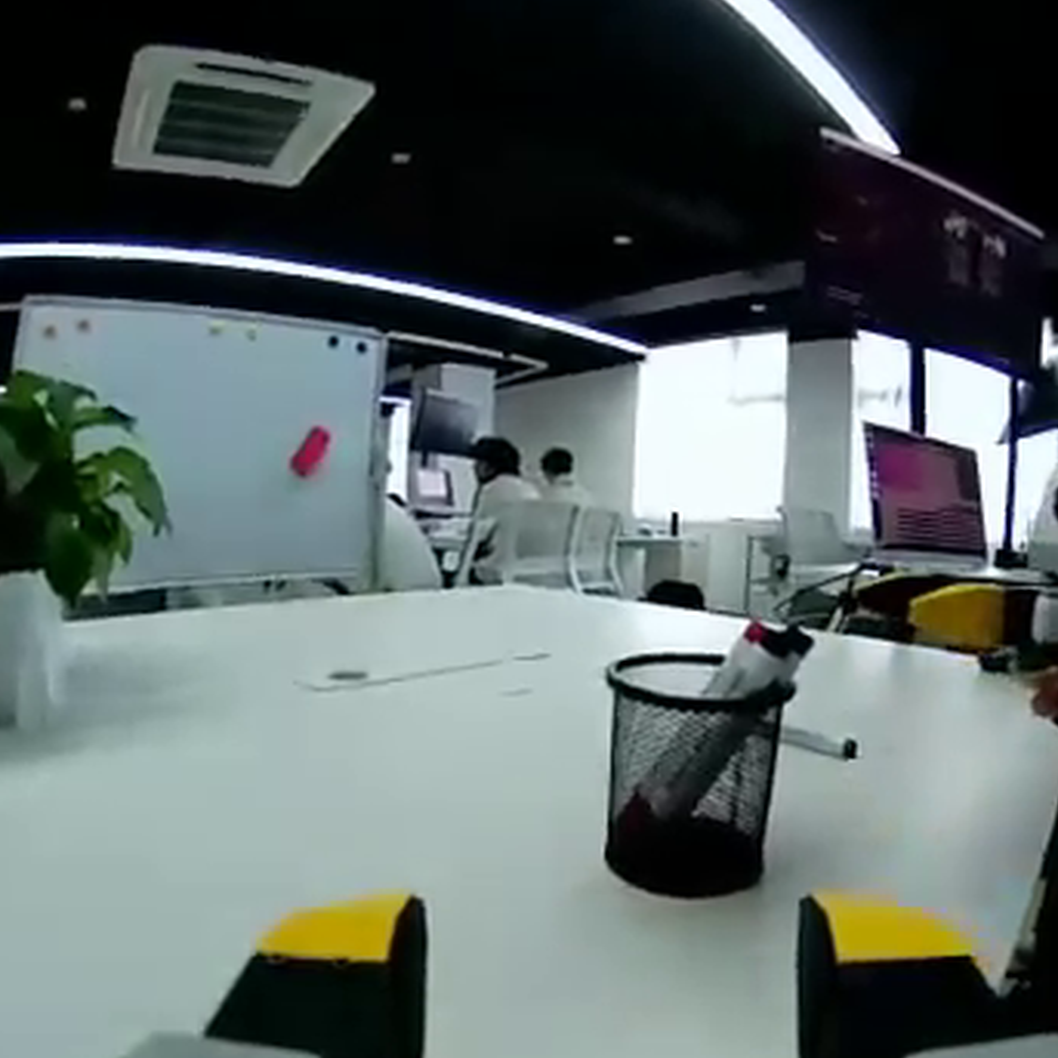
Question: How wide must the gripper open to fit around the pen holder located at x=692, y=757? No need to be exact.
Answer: About 74 mm.

